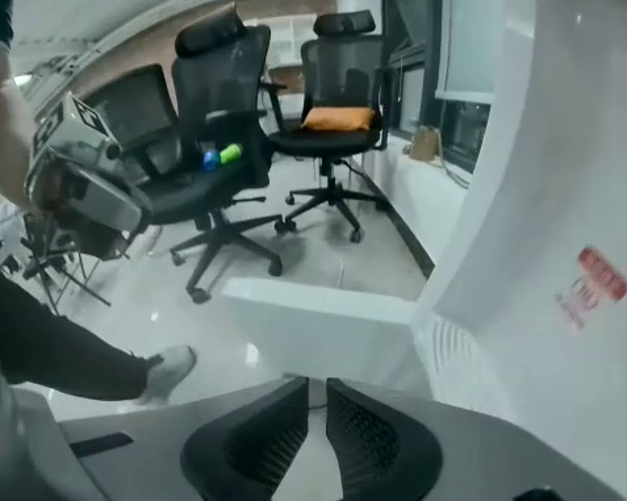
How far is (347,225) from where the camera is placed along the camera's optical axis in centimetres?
114.2

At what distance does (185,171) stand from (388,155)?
1081mm

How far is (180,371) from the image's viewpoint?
1.627 feet

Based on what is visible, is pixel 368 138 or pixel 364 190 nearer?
pixel 368 138

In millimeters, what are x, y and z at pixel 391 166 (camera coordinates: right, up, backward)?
(449, 505, -1116)

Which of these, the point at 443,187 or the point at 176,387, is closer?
the point at 176,387

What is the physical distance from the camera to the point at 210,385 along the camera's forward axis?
47.5 cm

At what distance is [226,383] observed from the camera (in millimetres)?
483

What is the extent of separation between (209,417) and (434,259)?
873 millimetres

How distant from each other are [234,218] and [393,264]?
1023 mm

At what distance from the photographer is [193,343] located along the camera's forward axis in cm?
59.2

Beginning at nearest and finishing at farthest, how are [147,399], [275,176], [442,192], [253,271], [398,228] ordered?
[147,399] < [442,192] < [253,271] < [398,228] < [275,176]

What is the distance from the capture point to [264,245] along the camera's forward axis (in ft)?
3.42

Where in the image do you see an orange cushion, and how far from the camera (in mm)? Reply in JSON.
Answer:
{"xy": [338, 117], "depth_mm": 965}

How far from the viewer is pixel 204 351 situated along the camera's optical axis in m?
0.57

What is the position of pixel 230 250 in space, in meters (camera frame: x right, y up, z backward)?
(-0.433, 0.007, -1.013)

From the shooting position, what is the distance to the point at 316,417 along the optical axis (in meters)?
0.43

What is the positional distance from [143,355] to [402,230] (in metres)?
1.30
